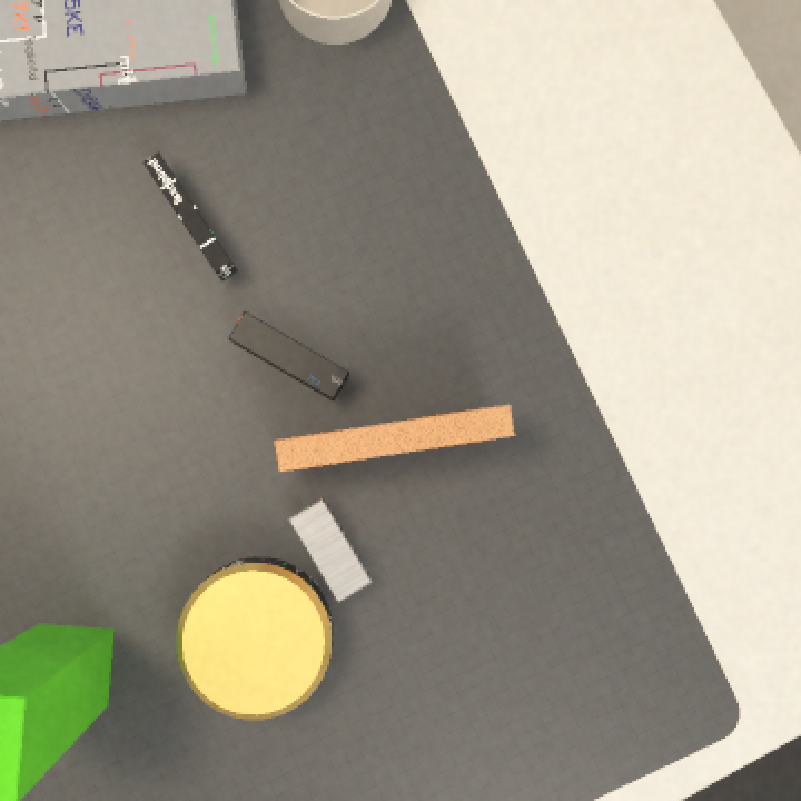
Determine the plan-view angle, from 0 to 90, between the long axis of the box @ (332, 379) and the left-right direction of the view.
30 deg.

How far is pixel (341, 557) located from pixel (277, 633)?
5.5 cm.

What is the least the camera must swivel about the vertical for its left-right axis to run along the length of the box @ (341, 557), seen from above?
59 deg.

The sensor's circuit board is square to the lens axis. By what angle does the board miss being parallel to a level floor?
4 deg.

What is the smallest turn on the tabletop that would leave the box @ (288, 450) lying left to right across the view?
9 deg.

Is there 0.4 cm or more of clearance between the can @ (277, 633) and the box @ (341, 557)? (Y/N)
Y.

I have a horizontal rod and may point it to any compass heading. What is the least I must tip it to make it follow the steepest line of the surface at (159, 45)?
0 deg.

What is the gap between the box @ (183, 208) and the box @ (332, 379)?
2.6 cm.

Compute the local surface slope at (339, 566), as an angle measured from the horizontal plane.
0 deg.

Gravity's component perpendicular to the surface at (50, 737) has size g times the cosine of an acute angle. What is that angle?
90 deg.

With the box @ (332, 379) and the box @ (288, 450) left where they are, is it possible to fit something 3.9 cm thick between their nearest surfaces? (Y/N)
N.

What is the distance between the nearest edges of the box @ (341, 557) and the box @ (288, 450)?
1.9 cm.

